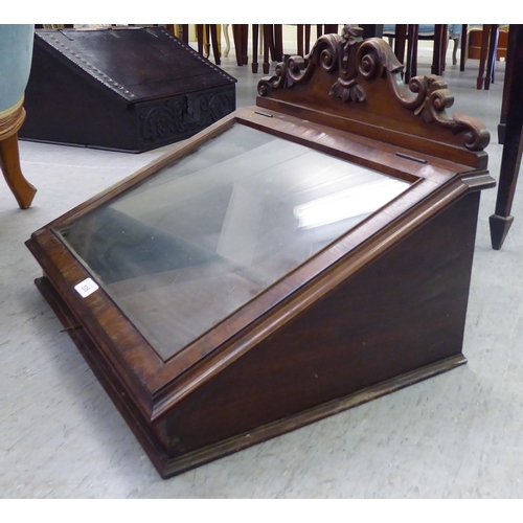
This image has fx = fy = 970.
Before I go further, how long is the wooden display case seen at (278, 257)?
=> 0.64 m
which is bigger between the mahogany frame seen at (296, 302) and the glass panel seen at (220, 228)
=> The mahogany frame
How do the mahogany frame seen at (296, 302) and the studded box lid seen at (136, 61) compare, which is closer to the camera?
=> The mahogany frame
